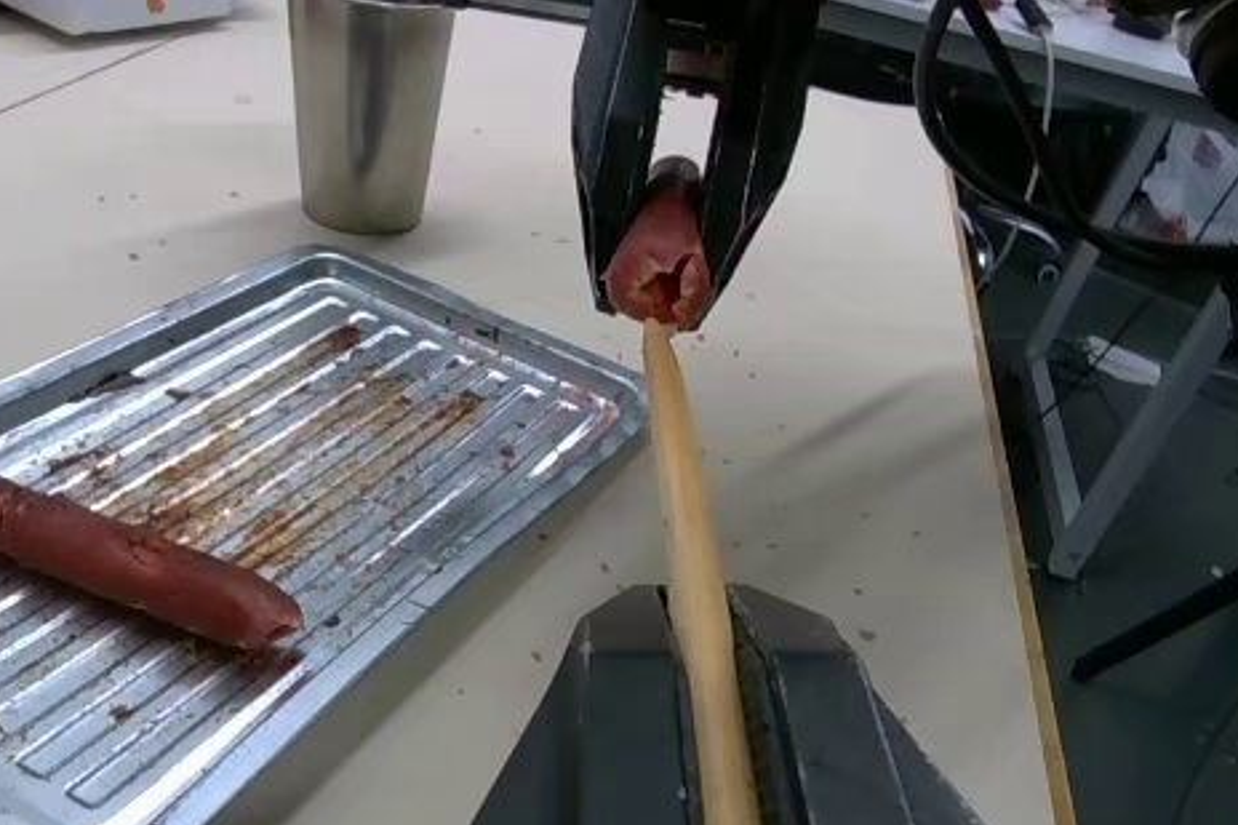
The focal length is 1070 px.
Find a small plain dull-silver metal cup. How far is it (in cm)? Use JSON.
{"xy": [369, 33], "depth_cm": 37.2}
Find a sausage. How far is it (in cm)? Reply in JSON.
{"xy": [97, 554], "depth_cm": 22.7}
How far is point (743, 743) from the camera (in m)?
0.07
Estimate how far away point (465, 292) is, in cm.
39.3
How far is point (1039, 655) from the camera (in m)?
0.28
